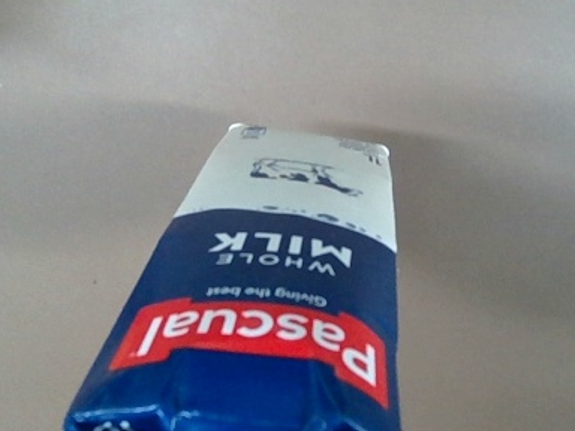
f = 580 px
deeper object, the surface at (427,160) vs the surface at (283,139): The surface at (427,160)
the surface at (503,153) camera distance: 0.410 m
viewer distance to the surface at (18,413): 0.497 m
camera range to the surface at (175,186): 0.433 m
depth reading for the surface at (325,304): 0.116 m
camera range to the surface at (148,59): 0.409 m
